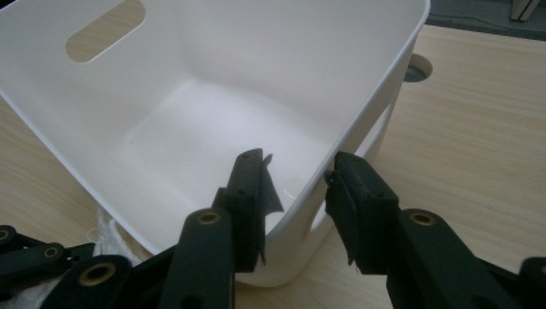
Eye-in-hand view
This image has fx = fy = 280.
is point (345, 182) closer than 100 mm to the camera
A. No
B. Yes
B
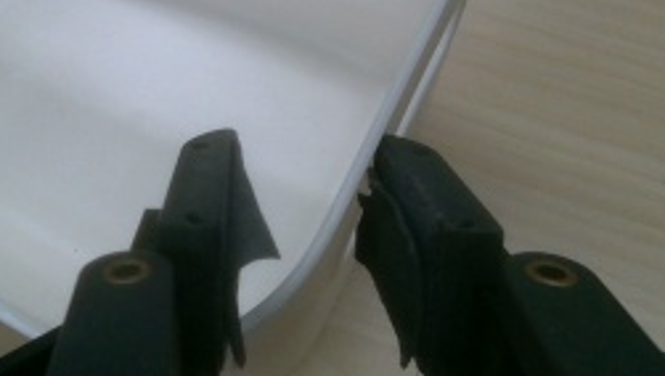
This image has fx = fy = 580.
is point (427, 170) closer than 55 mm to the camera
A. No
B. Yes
A
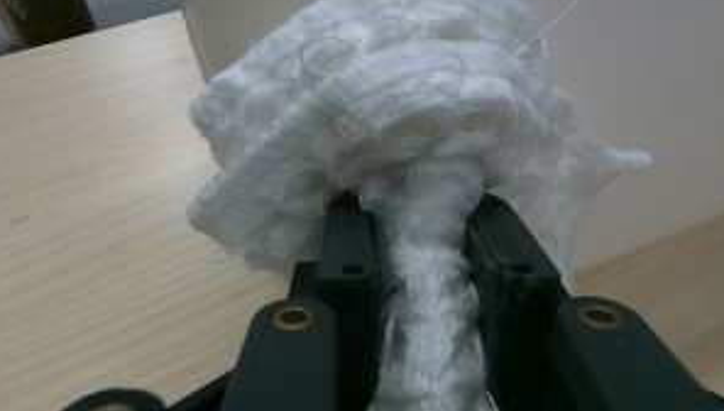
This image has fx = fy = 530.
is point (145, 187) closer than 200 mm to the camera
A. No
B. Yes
A
